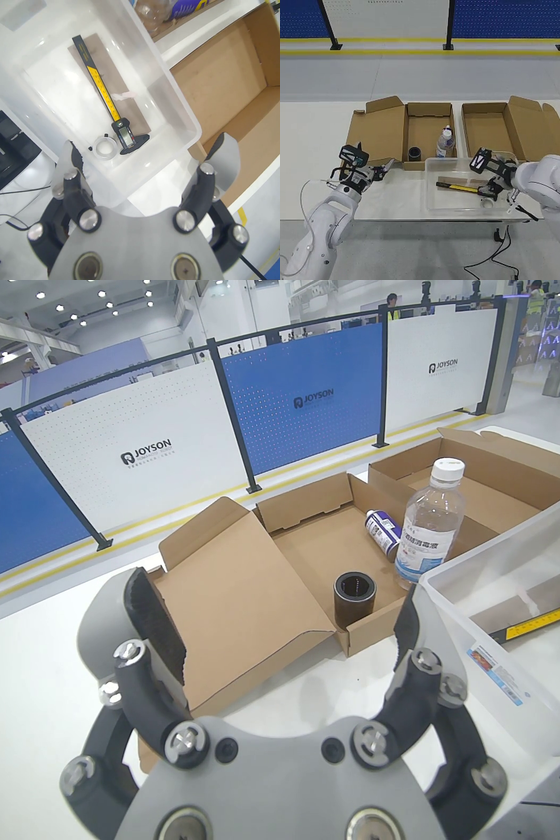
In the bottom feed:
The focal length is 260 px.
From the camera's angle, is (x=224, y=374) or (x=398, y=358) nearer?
(x=224, y=374)

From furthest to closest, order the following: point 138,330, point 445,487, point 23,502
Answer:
point 138,330 > point 23,502 > point 445,487

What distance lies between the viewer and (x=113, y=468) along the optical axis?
203.8cm

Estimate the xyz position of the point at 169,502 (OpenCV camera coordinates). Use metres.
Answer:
(-1.026, -0.539, 2.363)

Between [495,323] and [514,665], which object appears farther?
[495,323]

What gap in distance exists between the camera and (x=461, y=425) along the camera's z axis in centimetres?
272.1

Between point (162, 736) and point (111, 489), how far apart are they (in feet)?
8.437

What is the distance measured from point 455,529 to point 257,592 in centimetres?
25.7

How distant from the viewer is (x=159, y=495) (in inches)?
90.74

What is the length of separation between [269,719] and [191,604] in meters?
0.210

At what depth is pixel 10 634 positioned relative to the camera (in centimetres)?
46.5

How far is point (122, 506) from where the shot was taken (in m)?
2.234

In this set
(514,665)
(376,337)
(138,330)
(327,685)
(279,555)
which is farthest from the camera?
(138,330)

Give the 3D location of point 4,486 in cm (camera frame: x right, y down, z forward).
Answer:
(-210.9, -56.9, 181.4)

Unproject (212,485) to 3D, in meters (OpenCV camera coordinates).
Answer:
(-0.640, -0.700, 2.431)

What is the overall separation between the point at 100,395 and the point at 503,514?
238.1 centimetres

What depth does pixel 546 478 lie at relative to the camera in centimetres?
42.3

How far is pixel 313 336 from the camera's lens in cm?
200.4

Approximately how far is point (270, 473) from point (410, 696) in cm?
274.0

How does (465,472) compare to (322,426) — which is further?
(322,426)

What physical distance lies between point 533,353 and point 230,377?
410.5cm

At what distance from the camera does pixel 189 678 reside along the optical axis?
1.044 feet

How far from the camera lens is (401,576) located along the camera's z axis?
36.2 cm
